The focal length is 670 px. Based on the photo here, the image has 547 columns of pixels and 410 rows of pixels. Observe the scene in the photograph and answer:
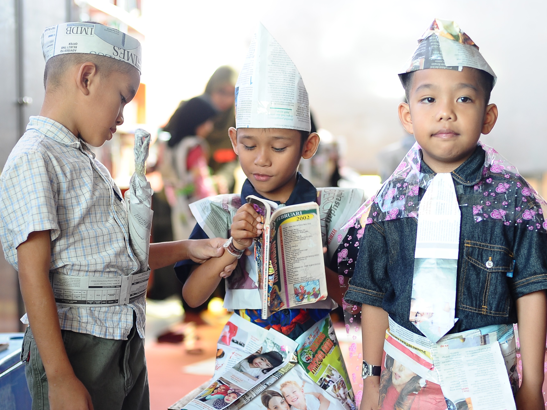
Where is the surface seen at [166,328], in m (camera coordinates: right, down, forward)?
(-0.63, 0.73, 3.95)

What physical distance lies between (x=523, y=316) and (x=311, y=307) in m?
0.40

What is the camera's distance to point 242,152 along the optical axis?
1319 mm

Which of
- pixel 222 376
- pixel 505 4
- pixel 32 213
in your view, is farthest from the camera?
pixel 505 4

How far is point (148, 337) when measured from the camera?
12.4 feet

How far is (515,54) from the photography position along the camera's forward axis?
448cm

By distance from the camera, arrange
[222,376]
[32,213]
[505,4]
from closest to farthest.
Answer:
[32,213], [222,376], [505,4]

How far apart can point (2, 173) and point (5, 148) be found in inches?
67.6

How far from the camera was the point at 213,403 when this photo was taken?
1.22 m

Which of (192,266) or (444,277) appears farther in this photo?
(192,266)

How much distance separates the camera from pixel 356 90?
4.62m

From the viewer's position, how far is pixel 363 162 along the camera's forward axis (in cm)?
462

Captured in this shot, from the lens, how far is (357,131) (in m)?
4.63

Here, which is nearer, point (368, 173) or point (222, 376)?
point (222, 376)

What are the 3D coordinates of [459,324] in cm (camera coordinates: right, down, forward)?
(30, 20, 110)

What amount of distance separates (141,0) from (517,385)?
417cm

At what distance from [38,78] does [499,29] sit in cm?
300

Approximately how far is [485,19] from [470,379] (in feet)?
12.7

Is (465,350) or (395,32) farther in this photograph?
(395,32)

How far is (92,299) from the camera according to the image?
44.7 inches

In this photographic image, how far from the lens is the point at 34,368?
1.11 metres

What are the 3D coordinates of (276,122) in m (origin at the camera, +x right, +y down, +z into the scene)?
(0.01, -0.16, 1.27)

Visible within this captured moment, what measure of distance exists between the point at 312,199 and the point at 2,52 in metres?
1.79
